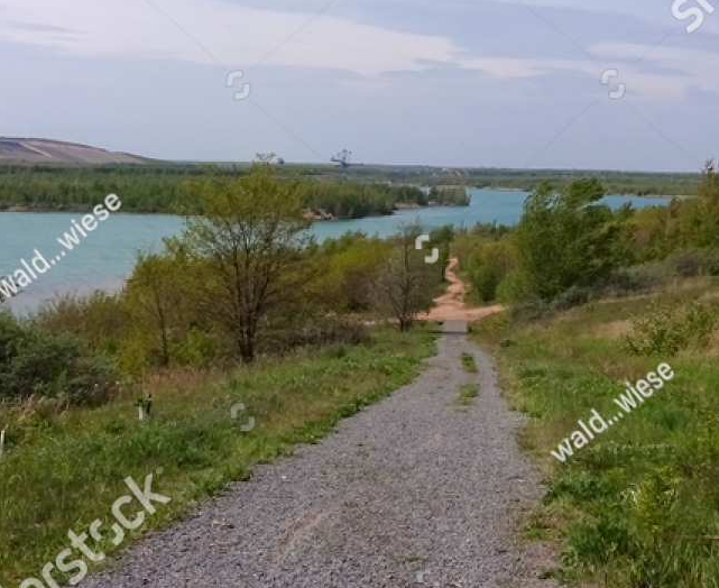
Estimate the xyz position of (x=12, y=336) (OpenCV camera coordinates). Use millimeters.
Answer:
(-7319, 895, 22147)

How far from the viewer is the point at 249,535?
8.44m

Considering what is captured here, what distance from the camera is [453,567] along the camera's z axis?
7.50 metres

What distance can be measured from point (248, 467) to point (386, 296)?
48.7 m

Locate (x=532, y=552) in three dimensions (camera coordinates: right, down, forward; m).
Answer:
(1.32, 1.98, 7.80)

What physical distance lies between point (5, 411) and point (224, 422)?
3.30 m

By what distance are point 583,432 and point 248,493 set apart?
4.31 meters

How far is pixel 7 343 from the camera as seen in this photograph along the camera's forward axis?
21.9 m

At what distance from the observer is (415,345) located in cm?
4082

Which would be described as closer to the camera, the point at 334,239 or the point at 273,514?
the point at 273,514

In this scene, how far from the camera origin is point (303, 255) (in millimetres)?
37605

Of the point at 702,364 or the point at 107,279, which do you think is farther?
the point at 107,279

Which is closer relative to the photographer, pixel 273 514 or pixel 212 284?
pixel 273 514

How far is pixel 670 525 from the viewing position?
7.57m

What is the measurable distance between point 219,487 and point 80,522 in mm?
1911

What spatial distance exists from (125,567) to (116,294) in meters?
44.9

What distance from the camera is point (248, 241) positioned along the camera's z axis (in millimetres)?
36253

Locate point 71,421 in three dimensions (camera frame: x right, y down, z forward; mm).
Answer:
(-4038, 1793, 14663)

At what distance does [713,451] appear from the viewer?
10.4 m

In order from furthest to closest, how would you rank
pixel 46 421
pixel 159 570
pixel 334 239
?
pixel 334 239 > pixel 46 421 > pixel 159 570

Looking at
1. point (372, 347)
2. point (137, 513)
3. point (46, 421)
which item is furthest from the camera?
point (372, 347)

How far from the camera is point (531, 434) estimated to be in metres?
13.7

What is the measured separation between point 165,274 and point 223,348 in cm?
420
